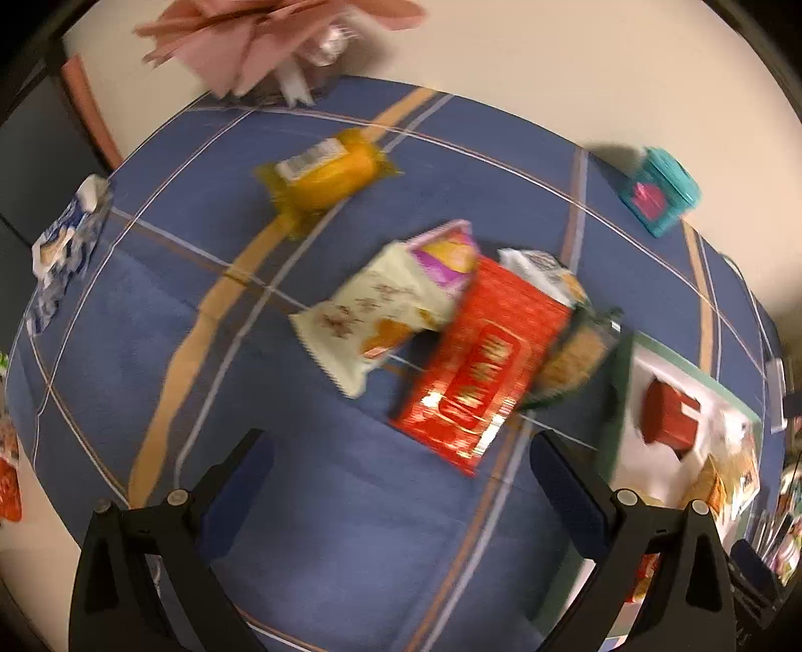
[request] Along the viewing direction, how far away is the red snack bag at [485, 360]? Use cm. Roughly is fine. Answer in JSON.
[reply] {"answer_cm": 16}
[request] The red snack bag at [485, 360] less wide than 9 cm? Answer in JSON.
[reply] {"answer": true}
